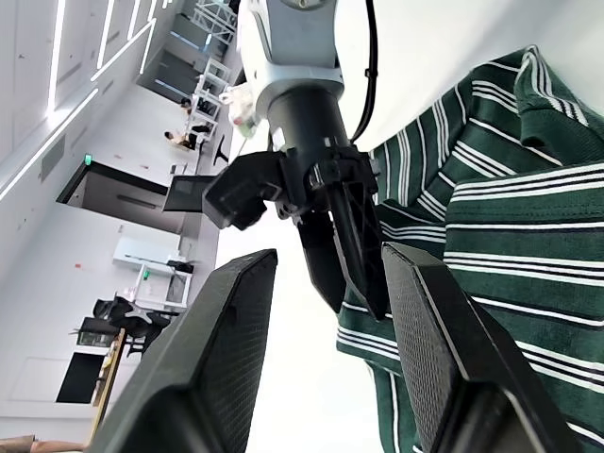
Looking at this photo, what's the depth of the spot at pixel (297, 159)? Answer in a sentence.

The spot at pixel (297, 159) lies at roughly 17.2 cm from the camera.

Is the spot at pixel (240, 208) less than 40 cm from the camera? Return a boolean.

true

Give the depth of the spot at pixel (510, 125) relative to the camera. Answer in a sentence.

Along the camera's viewing axis, the spot at pixel (510, 125) is 18.6 cm out.

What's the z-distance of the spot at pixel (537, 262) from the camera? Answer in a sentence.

From the lens, the spot at pixel (537, 262) is about 14.2 cm away.

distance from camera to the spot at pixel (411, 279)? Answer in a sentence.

The z-distance from the camera to the spot at pixel (411, 279) is 7.1 cm.

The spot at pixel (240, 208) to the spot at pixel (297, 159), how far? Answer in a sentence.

As the crow flies, the spot at pixel (240, 208) to the spot at pixel (297, 159) is 4.6 cm.

